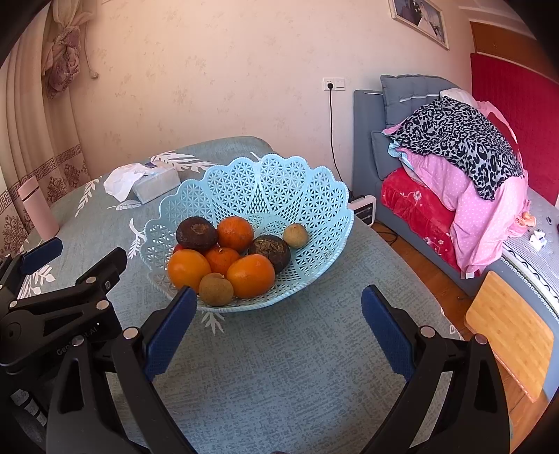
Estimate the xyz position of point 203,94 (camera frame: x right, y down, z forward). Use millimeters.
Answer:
(-383, -704, 911)

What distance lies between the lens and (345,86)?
3.769 ft

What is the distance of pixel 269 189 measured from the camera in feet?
0.923

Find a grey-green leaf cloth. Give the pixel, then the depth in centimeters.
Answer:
[280, 367], 13.5 centimeters

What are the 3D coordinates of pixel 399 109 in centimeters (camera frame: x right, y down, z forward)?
(82.0, -80.4, 110.0)

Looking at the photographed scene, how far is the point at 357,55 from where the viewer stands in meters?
1.035

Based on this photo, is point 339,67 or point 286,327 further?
point 339,67

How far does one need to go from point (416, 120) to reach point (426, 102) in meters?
0.338

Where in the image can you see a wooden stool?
(510, 332)

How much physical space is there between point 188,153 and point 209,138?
0.633m

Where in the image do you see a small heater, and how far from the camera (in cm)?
(363, 210), 128.5 cm

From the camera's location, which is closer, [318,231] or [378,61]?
[318,231]

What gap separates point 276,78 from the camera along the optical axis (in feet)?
3.272

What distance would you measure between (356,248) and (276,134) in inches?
44.81

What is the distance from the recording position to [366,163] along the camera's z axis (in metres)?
1.360

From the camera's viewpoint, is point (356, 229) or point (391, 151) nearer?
point (356, 229)

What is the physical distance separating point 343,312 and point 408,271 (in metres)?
0.083

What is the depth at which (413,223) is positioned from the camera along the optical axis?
1088mm

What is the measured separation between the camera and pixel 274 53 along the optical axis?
2.971 feet

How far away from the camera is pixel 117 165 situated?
90.4cm

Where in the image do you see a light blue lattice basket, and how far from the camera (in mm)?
[280,182], 276 mm
